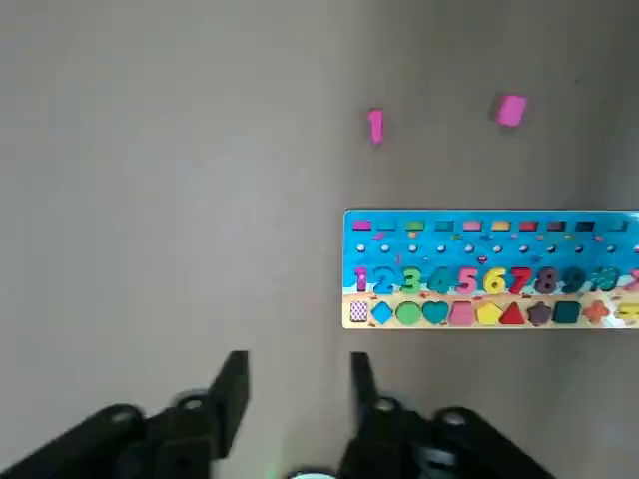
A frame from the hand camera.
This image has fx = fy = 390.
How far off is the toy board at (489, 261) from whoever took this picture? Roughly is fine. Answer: 53 cm
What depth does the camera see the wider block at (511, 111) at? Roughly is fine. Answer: 46 cm
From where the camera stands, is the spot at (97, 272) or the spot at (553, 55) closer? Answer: the spot at (553, 55)
